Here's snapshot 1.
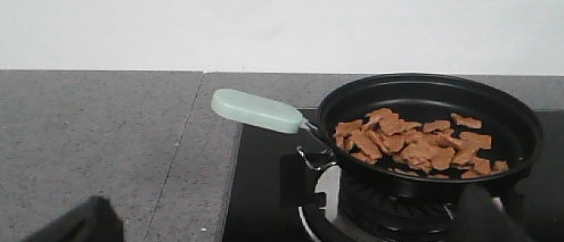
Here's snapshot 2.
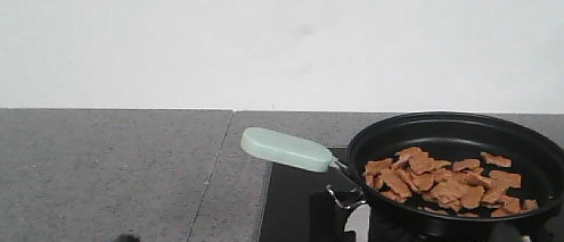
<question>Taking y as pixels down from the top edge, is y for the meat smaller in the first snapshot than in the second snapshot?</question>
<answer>Yes.</answer>
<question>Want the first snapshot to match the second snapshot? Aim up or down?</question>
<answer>Up.</answer>
